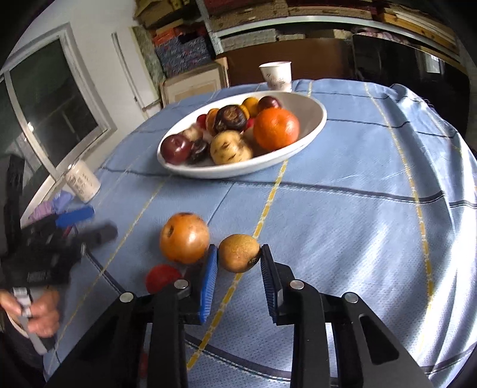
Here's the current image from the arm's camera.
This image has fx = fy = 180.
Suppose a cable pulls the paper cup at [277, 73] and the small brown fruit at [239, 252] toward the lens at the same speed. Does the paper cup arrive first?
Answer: No
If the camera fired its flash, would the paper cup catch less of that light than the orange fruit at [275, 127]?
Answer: Yes
